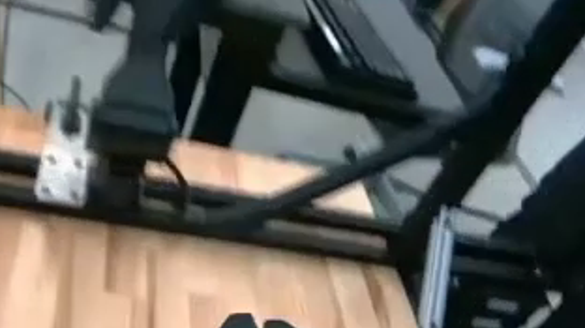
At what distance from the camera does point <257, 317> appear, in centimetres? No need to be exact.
62
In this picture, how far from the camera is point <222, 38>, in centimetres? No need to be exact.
92
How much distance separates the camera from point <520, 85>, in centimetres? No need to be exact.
63
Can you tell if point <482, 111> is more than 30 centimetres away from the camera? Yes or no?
yes
